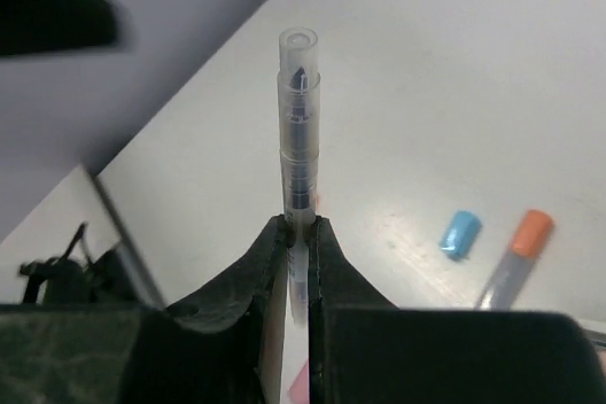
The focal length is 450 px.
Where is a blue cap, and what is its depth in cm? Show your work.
Position in the image: (464, 226)
Opposite edges: (449, 256), (472, 213)
Span in pixels = √((472 - 449)² + (256 - 213)²) = 49 px
Real span ≈ 4.6 cm
Distance from the camera = focal length · real span / span in pixels = 450 · 4.6 / 49 = 42.2 cm
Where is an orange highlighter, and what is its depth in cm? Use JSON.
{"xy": [512, 271], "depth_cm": 39.0}
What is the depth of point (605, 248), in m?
0.376
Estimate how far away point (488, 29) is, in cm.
51.8
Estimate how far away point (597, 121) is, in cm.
42.3
